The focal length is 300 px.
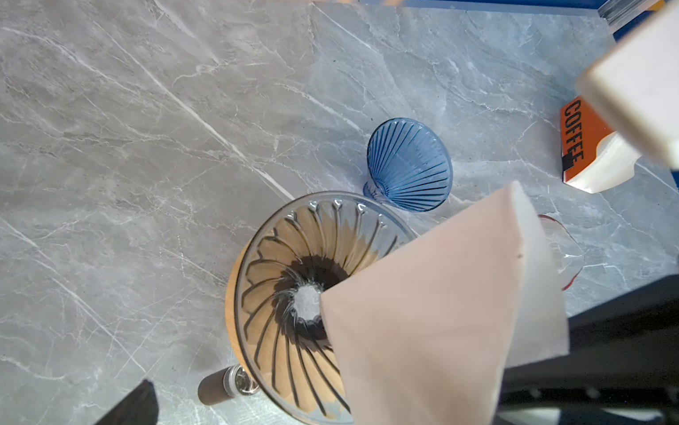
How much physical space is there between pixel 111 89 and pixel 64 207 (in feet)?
0.43

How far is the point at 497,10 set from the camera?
55.7cm

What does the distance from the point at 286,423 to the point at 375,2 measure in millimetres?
535

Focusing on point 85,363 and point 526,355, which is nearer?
point 526,355

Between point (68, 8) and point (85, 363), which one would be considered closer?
point (85, 363)

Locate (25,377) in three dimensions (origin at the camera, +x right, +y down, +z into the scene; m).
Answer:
(-0.271, 0.134, 0.218)

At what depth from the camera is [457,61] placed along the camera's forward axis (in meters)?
0.49

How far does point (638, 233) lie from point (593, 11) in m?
0.41

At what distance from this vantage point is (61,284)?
0.802ft

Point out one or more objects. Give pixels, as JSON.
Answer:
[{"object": "ribbed glass dripper", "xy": [277, 244]}]

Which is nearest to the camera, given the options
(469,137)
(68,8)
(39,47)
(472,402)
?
(472,402)

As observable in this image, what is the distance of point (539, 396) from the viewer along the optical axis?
9.9 centimetres

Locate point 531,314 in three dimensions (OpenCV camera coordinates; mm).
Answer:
(58, 30, 100)

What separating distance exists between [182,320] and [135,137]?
190mm

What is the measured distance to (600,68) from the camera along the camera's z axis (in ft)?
0.27

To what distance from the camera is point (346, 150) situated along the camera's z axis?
15.20 inches

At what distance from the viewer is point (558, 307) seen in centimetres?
10.1

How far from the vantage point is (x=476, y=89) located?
491 millimetres
